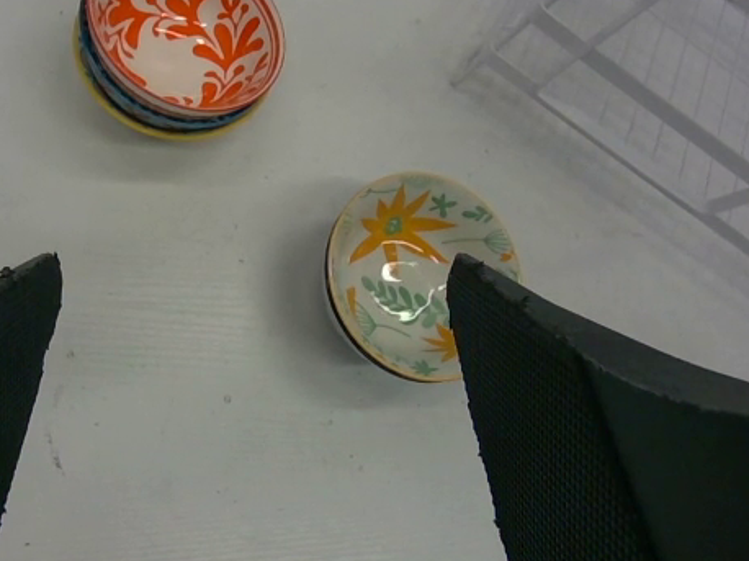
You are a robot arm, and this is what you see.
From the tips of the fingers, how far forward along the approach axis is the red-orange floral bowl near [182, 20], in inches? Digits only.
10.7
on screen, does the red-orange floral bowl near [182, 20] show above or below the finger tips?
above
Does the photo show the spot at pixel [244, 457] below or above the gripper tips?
below
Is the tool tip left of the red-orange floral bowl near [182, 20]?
no
